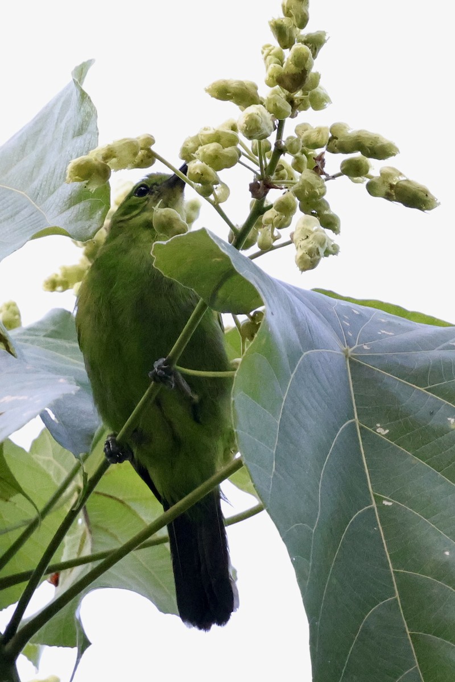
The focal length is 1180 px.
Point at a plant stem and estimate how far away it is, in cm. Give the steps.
Location: (115, 558)
Edge pixels: (4, 648), (240, 460)
Span in pixels = sqrt((240 - 4)^2 + (648 - 460)^2) = 302 px
Actual span: about 11.0 cm
Depth = focal length * actual span / span in pixels = 1180 * 11.0 / 302 = 43.0 cm
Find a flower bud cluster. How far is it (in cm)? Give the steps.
Location: (111, 160)
Edge pixels: (66, 177), (154, 143)
Span in pixels = sqrt((154 - 66)^2 + (177 - 143)^2) = 94 px
Actual span: about 3.4 cm
Depth = focal length * actual span / span in pixels = 1180 * 3.4 / 94 = 42.7 cm
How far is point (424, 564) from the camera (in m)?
0.383
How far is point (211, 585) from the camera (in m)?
0.628
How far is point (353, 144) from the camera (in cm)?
40.4
